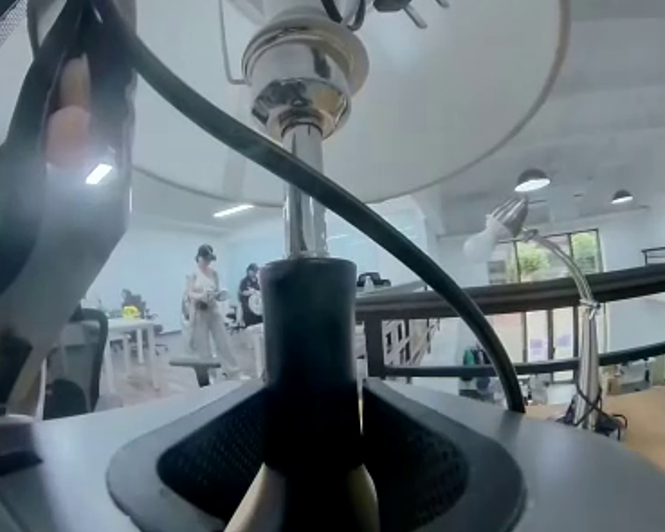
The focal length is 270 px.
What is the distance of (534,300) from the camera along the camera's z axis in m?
0.648

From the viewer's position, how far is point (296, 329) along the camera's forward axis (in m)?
0.088

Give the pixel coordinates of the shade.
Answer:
[456,58]

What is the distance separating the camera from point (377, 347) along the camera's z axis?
0.863 metres

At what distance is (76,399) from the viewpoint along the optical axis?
0.722 metres

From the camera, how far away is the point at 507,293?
68.5cm

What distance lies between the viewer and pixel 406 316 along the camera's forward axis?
2.697ft
